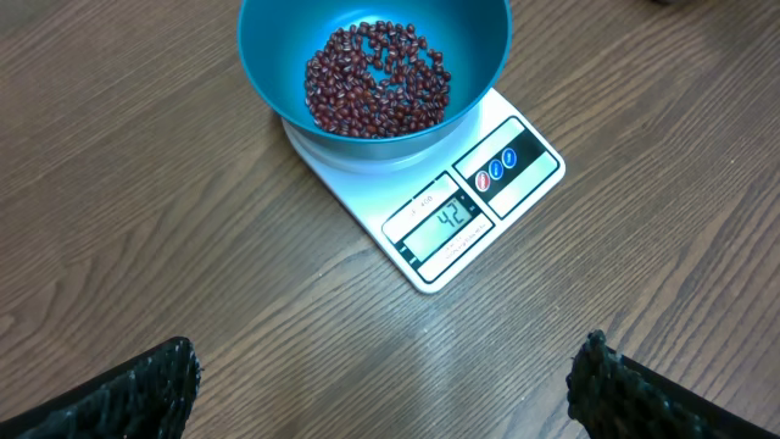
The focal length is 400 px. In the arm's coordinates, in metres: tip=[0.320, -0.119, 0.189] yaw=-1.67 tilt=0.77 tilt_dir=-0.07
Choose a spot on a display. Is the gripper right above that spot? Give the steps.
Display: at (453, 218)
Going straight down, the gripper lands at: (395, 353)
Error right in the image ≈ 0.042 m
Error up in the image ≈ 0.095 m
Image right, in the arm's axes = (cos(yaw), sin(yaw)) = (cos(-1.67), sin(-1.67)) = (-0.099, -0.995)
Image up, in the arm's axes = (-sin(yaw), cos(yaw)) = (0.995, -0.099)
Move = error right × image right + error up × image up = 0.042 × (-0.099, -0.995) + 0.095 × (0.995, -0.099) = (0.090, -0.051) m
Goal = tip + move = (0.320, -0.119) + (0.090, -0.051) = (0.410, -0.170) m
Length of the move = √(0.090² + (-0.051)²) = 0.103 m
Lined up (within 0.02 m)? 0.103 ≥ 0.02, so no
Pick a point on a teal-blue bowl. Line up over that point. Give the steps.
Teal-blue bowl: at (489, 49)
Going straight down, the gripper lands at: (395, 353)
Error right in the image ≈ 0.060 m
Error up in the image ≈ 0.188 m
Image right, in the arm's axes = (cos(yaw), sin(yaw)) = (cos(-1.67), sin(-1.67)) = (-0.099, -0.995)
Image up, in the arm's axes = (-sin(yaw), cos(yaw)) = (0.995, -0.099)
Move = error right × image right + error up × image up = 0.060 × (-0.099, -0.995) + 0.188 × (0.995, -0.099) = (0.181, -0.078) m
Goal = tip + move = (0.320, -0.119) + (0.181, -0.078) = (0.501, -0.197) m
Length of the move = √(0.181² + (-0.078)²) = 0.197 m
Lined up before the move (within 0.02 m)? 0.197 ≥ 0.02, so no
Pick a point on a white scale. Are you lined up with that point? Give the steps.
White scale: at (365, 183)
Going straight down, the gripper lands at: (395, 353)
Error right in the image ≈ -0.023 m
Error up in the image ≈ 0.119 m
Image right, in the arm's axes = (cos(yaw), sin(yaw)) = (cos(-1.67), sin(-1.67)) = (-0.099, -0.995)
Image up, in the arm's axes = (-sin(yaw), cos(yaw)) = (0.995, -0.099)
Move = error right × image right + error up × image up = -0.023 × (-0.099, -0.995) + 0.119 × (0.995, -0.099) = (0.121, 0.011) m
Goal = tip + move = (0.320, -0.119) + (0.121, 0.011) = (0.441, -0.108) m
Length of the move = √(0.121² + 0.011²) = 0.121 m
Lined up (within 0.02 m)? 0.121 ≥ 0.02, so no
